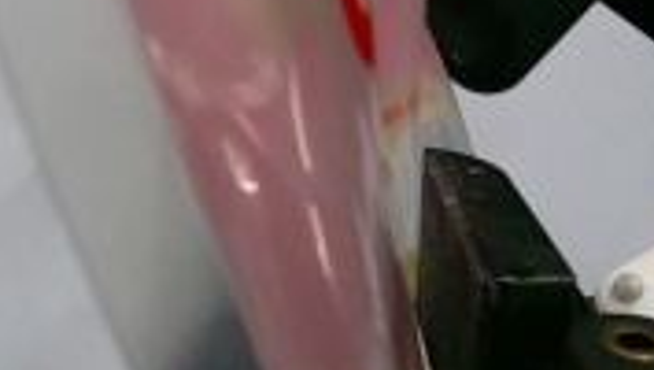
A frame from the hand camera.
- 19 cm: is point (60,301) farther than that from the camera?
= yes
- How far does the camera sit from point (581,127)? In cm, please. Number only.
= 46.7
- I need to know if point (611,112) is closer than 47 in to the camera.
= yes
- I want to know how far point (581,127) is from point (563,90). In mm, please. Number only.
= 26
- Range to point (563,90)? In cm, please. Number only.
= 47.8
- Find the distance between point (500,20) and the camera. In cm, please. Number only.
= 27.4
